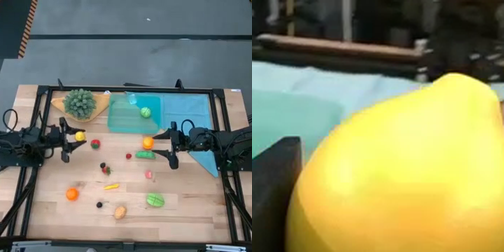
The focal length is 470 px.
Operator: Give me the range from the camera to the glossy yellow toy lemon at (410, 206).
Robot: roughly 7.2 centimeters
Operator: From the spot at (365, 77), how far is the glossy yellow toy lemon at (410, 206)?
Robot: roughly 65.8 centimeters
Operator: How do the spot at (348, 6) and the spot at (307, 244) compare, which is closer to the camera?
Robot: the spot at (307, 244)
